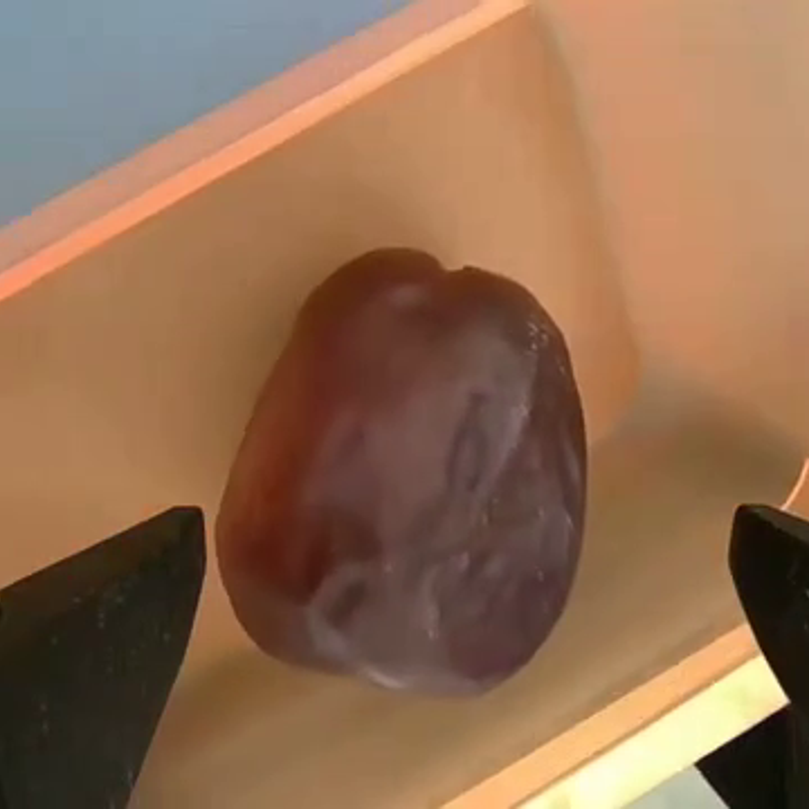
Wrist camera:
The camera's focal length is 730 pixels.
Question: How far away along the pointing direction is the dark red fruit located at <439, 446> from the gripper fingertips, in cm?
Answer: 1.7 cm

